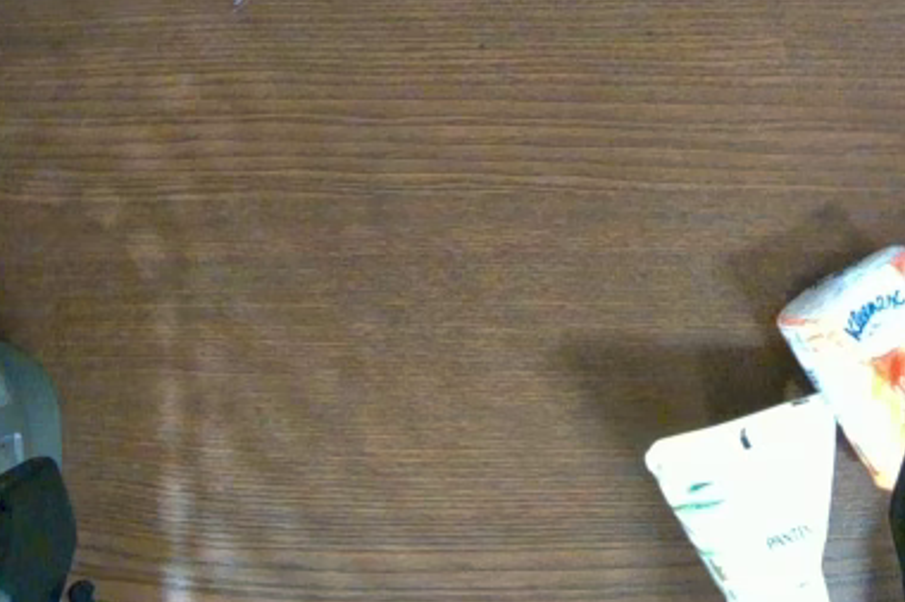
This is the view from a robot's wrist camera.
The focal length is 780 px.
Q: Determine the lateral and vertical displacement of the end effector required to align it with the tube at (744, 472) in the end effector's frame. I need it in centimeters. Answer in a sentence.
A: In the tool frame, pointing the fingers straight at the tube at (744, 472) calls for a shift of 9.7 centimeters right and 12.1 centimeters down.
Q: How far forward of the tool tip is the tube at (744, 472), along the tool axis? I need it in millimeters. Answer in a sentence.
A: For the fingertips to be even with the tube at (744, 472), the arm must advance 130 millimeters.
